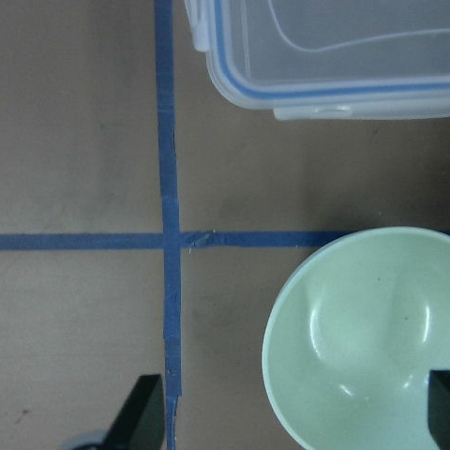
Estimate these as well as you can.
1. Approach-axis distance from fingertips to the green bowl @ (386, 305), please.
Something like 4.5 in.
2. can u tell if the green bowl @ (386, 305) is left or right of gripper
Hmm, right.
